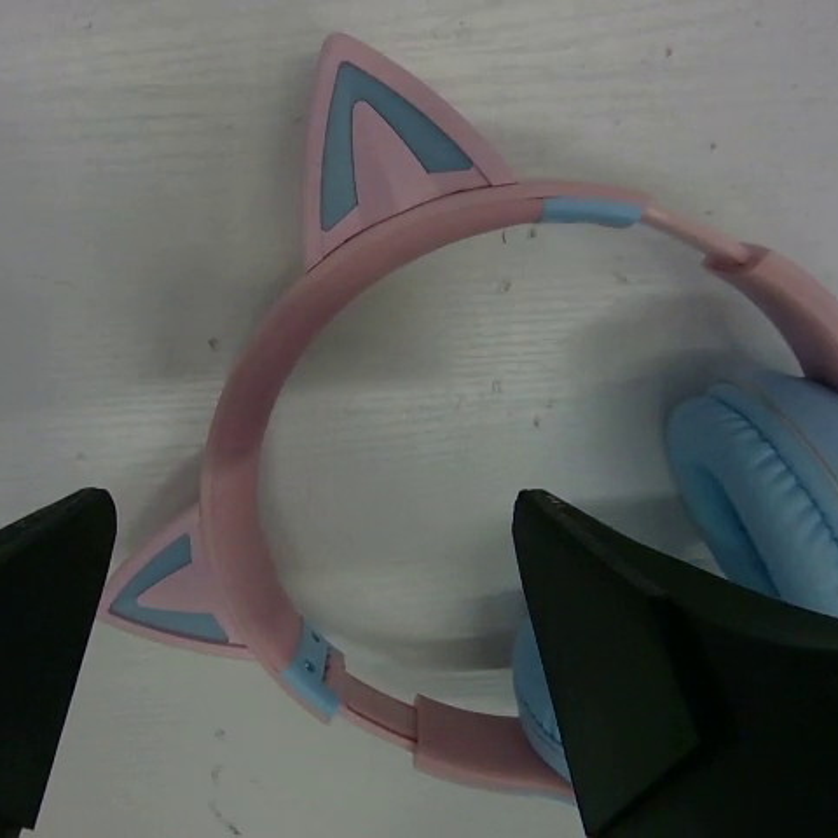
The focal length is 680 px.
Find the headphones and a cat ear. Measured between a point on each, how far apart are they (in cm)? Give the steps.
Headphones: at (781, 458), depth ~ 16.8 cm
Cat ear: at (390, 149), depth ~ 16.2 cm
Gap across the image ~ 12.3 cm
Depth gap = 16.8 - 16.2 = 0.6 cm
Straight-line distance = sqrt(gap across the image**2 + depth gap**2) = sqrt(12.3**2 + 0.6**2) = 12.3 cm
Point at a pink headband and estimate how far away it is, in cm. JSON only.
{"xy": [428, 187], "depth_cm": 16.4}
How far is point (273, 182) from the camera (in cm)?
18.7
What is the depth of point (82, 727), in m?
0.263
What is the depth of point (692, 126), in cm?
18.6
